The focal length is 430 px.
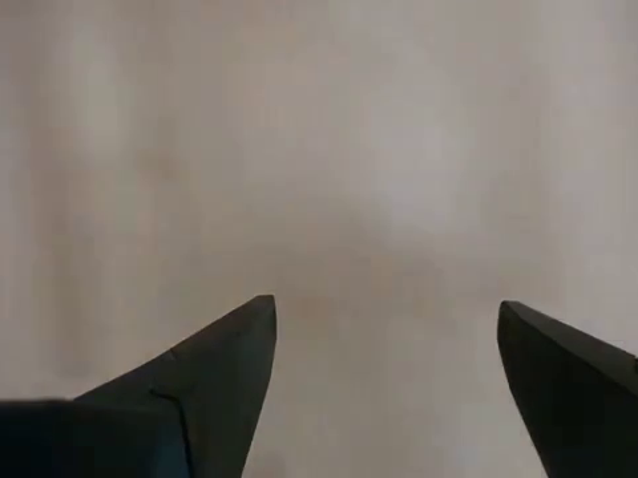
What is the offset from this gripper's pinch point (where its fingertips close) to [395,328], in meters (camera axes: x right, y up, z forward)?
(0.017, -0.024, 0.093)

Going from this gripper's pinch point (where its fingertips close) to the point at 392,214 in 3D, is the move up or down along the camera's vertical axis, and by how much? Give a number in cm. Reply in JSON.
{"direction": "up", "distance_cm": 3.1}

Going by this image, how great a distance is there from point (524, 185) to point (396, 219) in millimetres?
62

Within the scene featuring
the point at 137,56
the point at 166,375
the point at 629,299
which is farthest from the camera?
the point at 137,56

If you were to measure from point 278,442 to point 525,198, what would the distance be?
0.166 metres

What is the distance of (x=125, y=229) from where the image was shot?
0.214m

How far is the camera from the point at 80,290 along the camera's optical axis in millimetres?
216

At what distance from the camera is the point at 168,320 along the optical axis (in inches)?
8.35

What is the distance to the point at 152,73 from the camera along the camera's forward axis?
21.1 cm

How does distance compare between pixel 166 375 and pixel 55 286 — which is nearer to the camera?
pixel 166 375

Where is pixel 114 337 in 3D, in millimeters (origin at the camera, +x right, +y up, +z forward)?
(-98, -48, 215)

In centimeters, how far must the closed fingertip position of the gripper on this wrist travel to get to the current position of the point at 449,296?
10.1

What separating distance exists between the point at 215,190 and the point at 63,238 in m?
0.079

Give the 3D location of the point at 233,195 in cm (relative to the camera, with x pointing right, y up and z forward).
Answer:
(-4.0, 2.0, 20.8)

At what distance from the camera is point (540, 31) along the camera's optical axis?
0.632ft

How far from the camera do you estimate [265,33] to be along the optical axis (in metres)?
0.206

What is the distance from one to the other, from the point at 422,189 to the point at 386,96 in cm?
4.7

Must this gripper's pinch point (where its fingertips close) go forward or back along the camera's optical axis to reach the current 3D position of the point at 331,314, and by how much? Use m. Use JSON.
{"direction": "forward", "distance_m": 0.096}

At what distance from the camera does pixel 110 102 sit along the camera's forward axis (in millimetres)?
214

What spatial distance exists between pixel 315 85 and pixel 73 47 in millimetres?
118

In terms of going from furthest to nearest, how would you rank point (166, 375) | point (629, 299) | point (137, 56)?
1. point (137, 56)
2. point (629, 299)
3. point (166, 375)

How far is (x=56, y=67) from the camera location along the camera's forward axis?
21.6cm

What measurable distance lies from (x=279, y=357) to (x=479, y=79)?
16.2 centimetres

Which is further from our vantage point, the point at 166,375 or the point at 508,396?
the point at 508,396

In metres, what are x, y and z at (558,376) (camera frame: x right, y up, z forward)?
(0.045, -0.026, 0.076)

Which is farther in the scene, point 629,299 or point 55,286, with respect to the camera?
point 55,286

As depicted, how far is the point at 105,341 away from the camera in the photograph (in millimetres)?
215
